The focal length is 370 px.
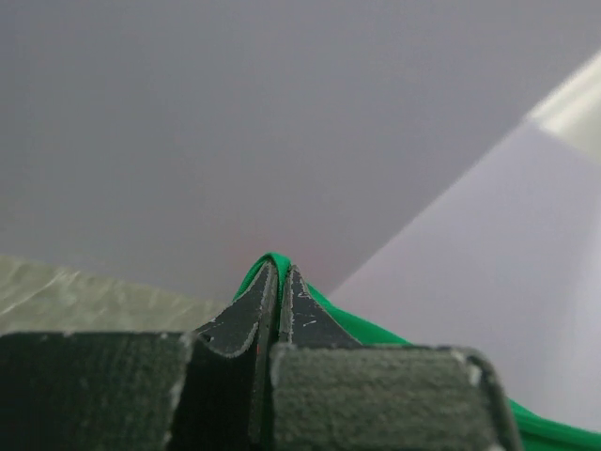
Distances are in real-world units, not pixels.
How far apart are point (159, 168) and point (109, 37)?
0.23 meters

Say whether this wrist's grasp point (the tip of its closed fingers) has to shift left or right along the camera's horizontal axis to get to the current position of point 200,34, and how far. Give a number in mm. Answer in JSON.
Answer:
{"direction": "left", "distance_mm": 138}

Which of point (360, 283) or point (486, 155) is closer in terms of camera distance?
point (486, 155)

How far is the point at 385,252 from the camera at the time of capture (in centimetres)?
106.8

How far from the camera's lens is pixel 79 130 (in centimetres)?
57.2

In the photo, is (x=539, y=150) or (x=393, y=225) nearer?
(x=539, y=150)

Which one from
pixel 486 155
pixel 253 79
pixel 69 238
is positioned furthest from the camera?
pixel 486 155

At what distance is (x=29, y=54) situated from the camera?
48.3 cm

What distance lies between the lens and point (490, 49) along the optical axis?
2.350 feet

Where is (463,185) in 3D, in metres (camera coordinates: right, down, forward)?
(0.431, -0.111, 0.960)

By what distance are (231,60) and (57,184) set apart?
0.36 metres

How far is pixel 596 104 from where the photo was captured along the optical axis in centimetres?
80.1

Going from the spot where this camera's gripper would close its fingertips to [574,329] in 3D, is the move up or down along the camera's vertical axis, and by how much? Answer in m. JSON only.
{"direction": "down", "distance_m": 0.179}

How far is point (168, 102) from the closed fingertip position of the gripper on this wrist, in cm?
53.0

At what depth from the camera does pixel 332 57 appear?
0.62 metres

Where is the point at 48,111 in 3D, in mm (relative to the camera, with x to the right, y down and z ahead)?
(-372, -173, 539)

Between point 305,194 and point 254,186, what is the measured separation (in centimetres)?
12.3

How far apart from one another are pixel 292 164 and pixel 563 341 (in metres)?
0.64

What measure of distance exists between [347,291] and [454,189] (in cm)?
42.4

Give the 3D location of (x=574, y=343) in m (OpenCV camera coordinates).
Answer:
(0.530, 0.222, 0.700)

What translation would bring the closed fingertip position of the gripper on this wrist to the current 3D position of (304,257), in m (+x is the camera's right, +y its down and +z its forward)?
(0.021, 0.063, 0.847)

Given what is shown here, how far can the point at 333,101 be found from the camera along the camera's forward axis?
68.6 centimetres

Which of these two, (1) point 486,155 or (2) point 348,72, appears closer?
(2) point 348,72

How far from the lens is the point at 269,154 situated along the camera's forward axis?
2.368 feet

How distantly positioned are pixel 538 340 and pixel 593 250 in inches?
8.29

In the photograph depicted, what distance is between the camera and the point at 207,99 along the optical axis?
1.982 feet

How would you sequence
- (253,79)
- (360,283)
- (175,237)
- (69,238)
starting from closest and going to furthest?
(253,79) < (69,238) < (175,237) < (360,283)
